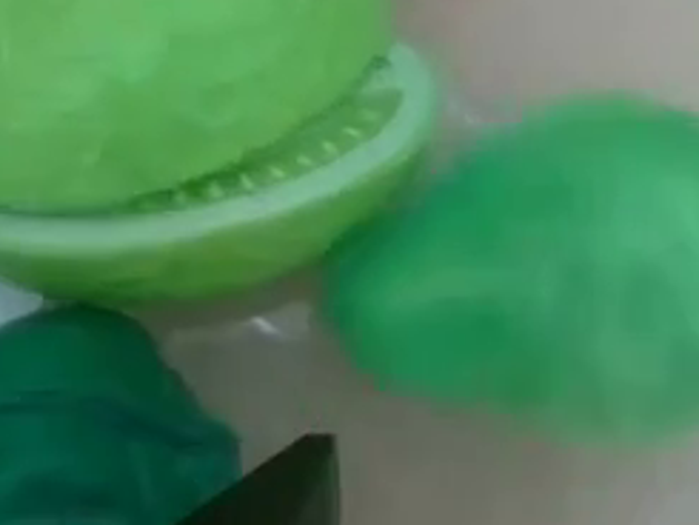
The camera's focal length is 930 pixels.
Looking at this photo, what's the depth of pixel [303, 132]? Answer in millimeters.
Approx. 119mm.

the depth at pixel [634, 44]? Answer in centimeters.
Approx. 17.2cm.

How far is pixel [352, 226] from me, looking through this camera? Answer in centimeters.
Approx. 13.1cm.

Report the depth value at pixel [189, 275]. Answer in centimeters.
Approx. 12.3cm.

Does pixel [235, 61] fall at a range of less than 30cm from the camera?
Yes.

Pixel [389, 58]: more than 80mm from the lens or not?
Yes.

